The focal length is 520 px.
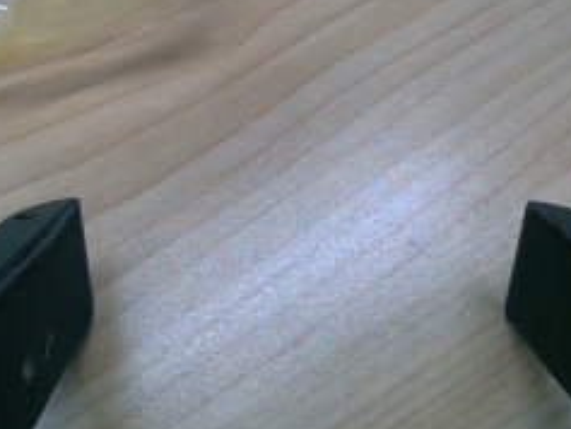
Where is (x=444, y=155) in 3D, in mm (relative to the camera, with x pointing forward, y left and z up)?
(120, -36, 13)

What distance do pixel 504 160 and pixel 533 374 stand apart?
0.156ft

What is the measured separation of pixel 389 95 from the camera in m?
0.13

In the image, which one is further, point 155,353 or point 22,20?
point 22,20

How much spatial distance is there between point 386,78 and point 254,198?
46 mm

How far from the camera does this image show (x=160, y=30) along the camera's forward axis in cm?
13.4

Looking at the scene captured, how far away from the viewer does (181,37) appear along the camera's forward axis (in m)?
0.13

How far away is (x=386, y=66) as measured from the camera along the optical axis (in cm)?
13.1

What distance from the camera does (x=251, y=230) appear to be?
0.11 m

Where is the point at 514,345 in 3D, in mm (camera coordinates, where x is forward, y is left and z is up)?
(101, -44, -25)

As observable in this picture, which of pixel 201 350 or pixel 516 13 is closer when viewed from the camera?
pixel 201 350

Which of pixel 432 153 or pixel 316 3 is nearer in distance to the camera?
pixel 432 153

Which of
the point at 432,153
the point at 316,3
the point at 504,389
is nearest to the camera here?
the point at 504,389

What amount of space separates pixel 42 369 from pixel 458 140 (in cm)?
9.7

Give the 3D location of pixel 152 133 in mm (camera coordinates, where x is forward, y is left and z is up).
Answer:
(119, 30, 18)

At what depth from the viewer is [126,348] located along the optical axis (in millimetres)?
97

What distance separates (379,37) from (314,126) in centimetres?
3.3

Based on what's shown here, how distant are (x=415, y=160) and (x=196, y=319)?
60 millimetres

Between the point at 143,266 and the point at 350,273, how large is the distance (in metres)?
0.04

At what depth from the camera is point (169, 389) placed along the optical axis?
9.4 cm

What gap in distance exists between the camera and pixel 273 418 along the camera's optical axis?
0.09 metres

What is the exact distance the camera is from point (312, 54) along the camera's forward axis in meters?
0.13

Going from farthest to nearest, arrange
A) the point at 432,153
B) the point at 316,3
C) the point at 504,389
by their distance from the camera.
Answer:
the point at 316,3 → the point at 432,153 → the point at 504,389
